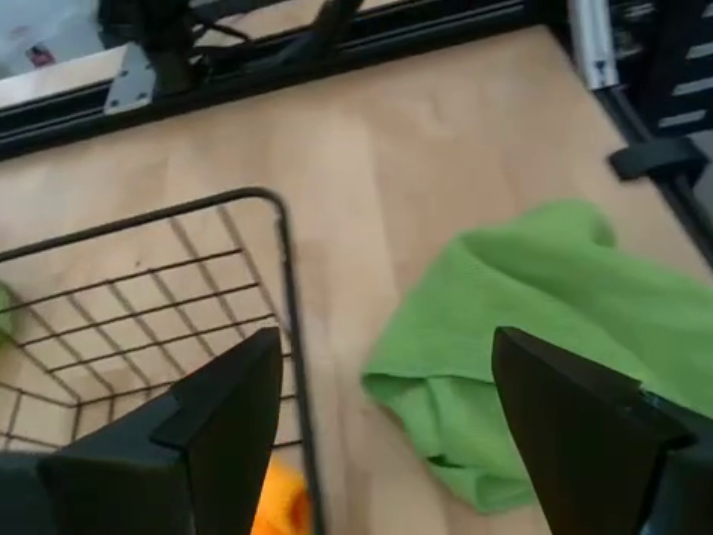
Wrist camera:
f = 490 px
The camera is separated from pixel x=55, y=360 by 13.8 in.
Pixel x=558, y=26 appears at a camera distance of 18.0 in.
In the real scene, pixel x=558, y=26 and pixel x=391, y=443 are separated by 16.1 in, point to point.
